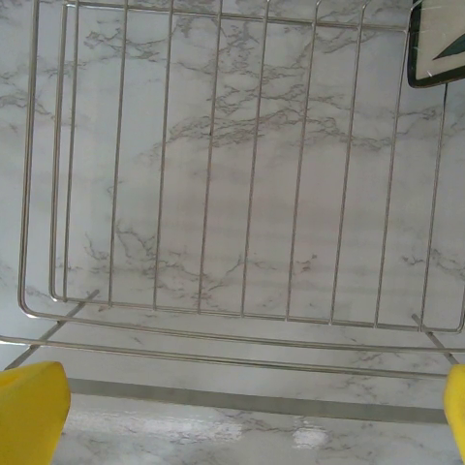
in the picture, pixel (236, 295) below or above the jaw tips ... above
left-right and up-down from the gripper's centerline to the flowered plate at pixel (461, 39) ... right: 11 cm, up: 8 cm
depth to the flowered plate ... 21 cm
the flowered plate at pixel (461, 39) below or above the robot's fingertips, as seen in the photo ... above
